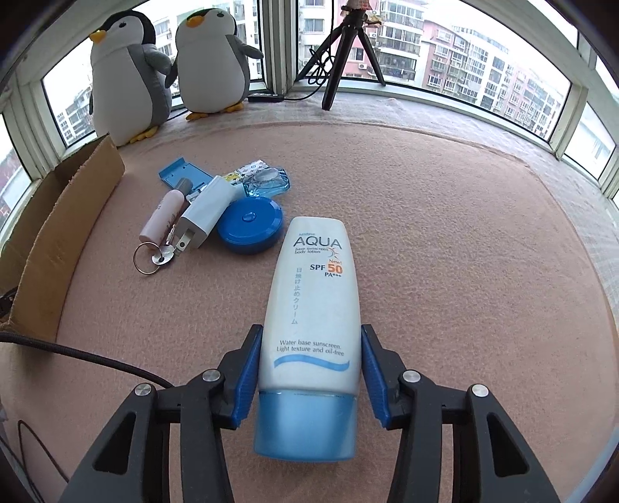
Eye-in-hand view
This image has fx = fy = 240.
(1) Estimate the distance that separates the pink tube located at 163,215 and the white charger located at 203,213.
Solution: 5 centimeters
(2) Estimate the distance that separates the white AQUA sunscreen tube located at 313,310 and the round blue case located at 250,224.
Solution: 9 centimeters
(3) Estimate the distance that separates the spot at pixel 308,474 and the spot at pixel 437,206.
Solution: 23 centimeters
(4) Estimate the distance that separates the spot at pixel 486,131 and the spot at pixel 341,218.
Solution: 48 centimeters
(5) Estimate the distance that separates the spot at pixel 267,180 and the spot at pixel 512,223.
Solution: 26 centimeters
(6) Which is closest to the camera between the spot at pixel 437,206 and the round blue case located at 250,224?
Solution: the round blue case located at 250,224
(7) Is the white AQUA sunscreen tube located at 313,310 at a shallower depth than the pink tube located at 163,215? Yes or no?
Solution: yes
(8) I want to know how far the white charger located at 203,213 is from the camera.
Solution: 15 centimeters
